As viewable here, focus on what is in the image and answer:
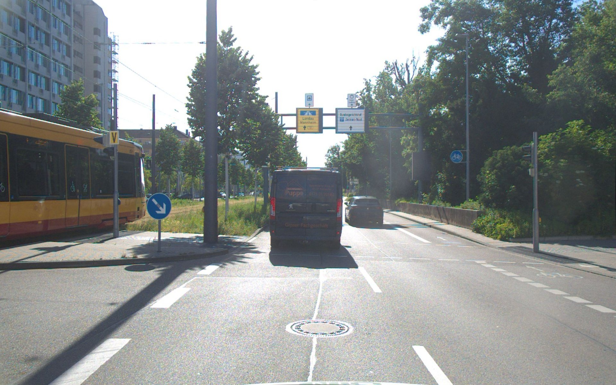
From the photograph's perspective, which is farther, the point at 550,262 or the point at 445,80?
the point at 445,80

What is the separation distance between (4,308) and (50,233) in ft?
27.9

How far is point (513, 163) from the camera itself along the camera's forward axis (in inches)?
836

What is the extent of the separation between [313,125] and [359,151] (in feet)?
109

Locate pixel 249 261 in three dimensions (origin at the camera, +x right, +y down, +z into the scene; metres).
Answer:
(-1.45, 1.56, 11.75)

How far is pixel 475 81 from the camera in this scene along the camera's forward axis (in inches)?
1237

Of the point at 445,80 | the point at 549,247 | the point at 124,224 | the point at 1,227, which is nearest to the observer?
the point at 1,227

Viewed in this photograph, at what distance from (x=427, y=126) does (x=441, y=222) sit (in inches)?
368

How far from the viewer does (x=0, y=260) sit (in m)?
9.99

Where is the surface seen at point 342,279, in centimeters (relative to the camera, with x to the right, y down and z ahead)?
(54, 158, 957)

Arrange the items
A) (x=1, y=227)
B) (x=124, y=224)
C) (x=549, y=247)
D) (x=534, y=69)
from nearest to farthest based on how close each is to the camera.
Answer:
(x=1, y=227) < (x=549, y=247) < (x=124, y=224) < (x=534, y=69)

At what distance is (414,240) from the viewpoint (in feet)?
60.2

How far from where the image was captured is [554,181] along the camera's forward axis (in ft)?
64.1

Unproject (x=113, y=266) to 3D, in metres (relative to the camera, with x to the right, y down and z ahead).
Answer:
(-4.00, 1.48, 10.39)

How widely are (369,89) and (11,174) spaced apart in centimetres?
5039

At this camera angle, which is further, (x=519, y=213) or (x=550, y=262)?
(x=519, y=213)

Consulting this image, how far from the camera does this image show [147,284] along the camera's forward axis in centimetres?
863

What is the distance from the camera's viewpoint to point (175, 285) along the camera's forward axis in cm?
859

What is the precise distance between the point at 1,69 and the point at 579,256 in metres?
63.1

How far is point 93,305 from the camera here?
6981mm

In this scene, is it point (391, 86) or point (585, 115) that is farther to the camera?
point (391, 86)

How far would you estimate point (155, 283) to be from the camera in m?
8.67

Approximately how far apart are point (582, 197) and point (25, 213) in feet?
61.9
